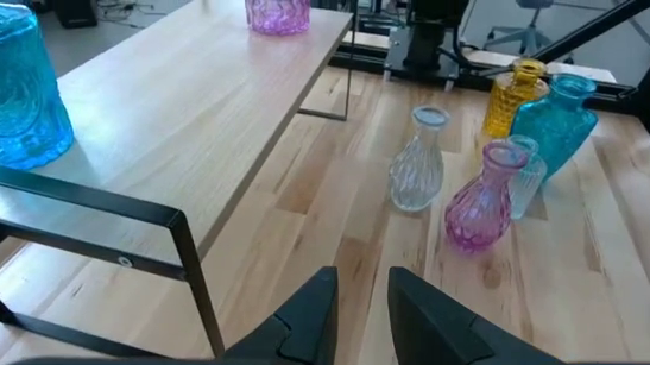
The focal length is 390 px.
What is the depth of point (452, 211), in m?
0.386
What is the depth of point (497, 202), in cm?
35.7
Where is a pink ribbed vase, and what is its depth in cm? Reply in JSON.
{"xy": [271, 19], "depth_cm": 40.1}
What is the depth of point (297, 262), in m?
0.377
